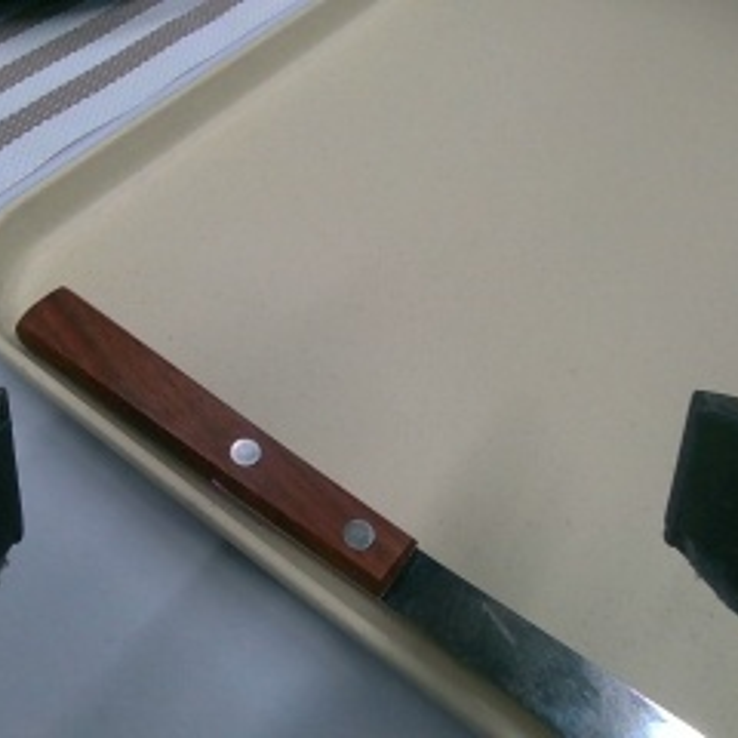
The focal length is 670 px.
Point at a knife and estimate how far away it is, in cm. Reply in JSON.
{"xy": [579, 699], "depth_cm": 11.6}
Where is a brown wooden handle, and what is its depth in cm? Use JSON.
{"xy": [72, 336], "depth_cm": 14.8}
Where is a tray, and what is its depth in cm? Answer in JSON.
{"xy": [487, 222], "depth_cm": 19.0}
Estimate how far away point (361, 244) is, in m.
0.183
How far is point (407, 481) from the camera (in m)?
0.145
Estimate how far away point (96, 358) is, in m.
0.145
